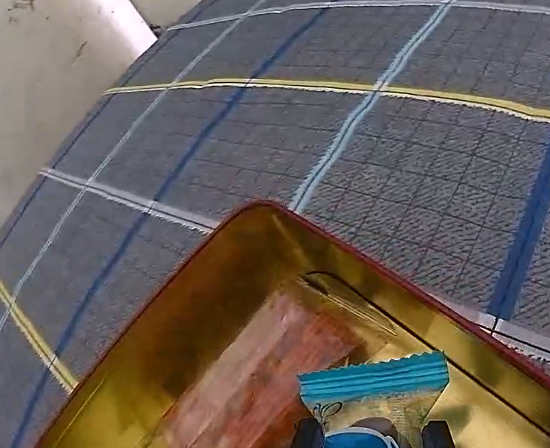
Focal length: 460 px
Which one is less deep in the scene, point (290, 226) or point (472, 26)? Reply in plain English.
Closer: point (290, 226)
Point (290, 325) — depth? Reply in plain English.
The camera is 148 mm from point (290, 325).
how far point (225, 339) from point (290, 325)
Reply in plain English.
They're about 31 mm apart.
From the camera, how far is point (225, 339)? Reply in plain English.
165 mm.
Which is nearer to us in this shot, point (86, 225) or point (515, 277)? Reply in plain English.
Point (515, 277).
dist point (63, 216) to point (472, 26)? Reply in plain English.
Roughly 323 mm.
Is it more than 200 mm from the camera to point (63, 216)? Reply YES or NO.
YES.
